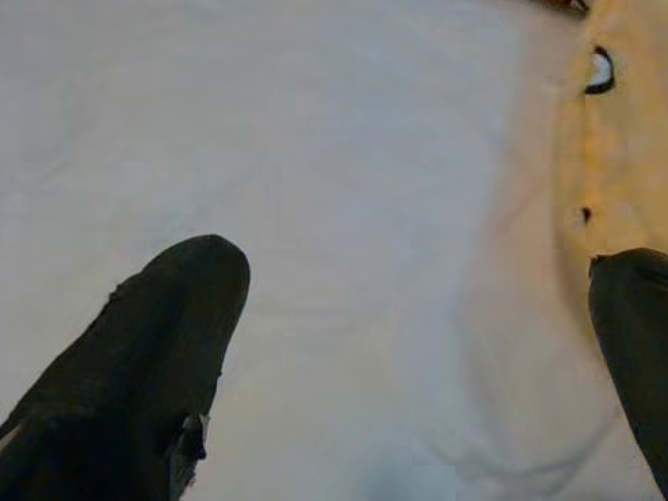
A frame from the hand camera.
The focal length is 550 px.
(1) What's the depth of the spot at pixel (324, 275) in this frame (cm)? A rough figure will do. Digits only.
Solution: 30
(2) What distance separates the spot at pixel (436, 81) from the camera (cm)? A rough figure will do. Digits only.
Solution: 40
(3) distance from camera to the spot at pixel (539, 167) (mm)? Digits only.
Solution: 329
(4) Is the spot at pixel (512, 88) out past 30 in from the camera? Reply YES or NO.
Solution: NO
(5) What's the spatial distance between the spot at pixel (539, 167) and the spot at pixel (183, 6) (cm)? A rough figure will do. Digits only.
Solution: 37
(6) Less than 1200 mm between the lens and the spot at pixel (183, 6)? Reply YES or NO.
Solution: YES
